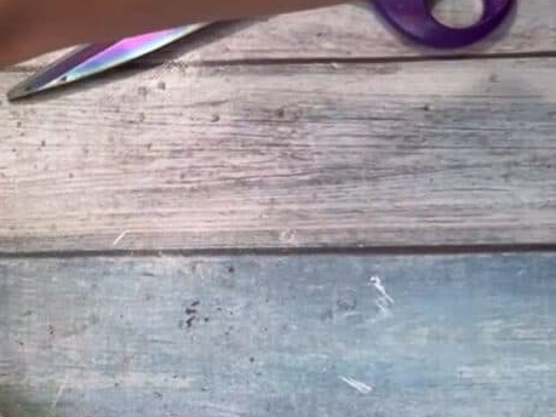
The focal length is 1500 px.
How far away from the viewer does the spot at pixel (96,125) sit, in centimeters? Its depth is about 61.1 centimeters.
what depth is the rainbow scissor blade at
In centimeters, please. I'd estimate 60.3 centimeters.
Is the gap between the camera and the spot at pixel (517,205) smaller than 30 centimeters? No.
